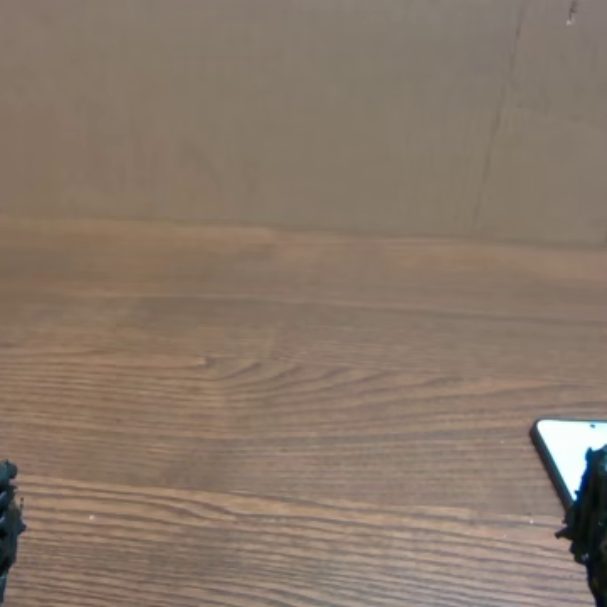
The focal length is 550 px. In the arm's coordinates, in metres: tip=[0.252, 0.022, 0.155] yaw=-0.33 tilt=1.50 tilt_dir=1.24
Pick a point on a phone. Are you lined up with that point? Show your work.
Phone: pixel (565, 437)
Spot straight below the gripper: below the image
Offset right in the image ≈ 0.183 m
Offset up in the image ≈ 0.183 m
Image right, in the arm's axes = (cos(yaw), sin(yaw)) = (cos(-0.33), sin(-0.33)) = (0.946, -0.324)
Image up, in the arm's axes = (-sin(yaw), cos(yaw)) = (0.324, 0.946)
Move = offset right × image right + offset up × image up = 0.183 × (0.946, -0.324) + 0.183 × (0.324, 0.946) = (0.232, 0.114) m
Goal = tip + move = (0.252, 0.022) + (0.232, 0.114) = (0.484, 0.136) m
Length of the move = √(0.232² + 0.114²) = 0.258 m
Lined up (within 0.02 m)? 0.258 ≥ 0.02, so no
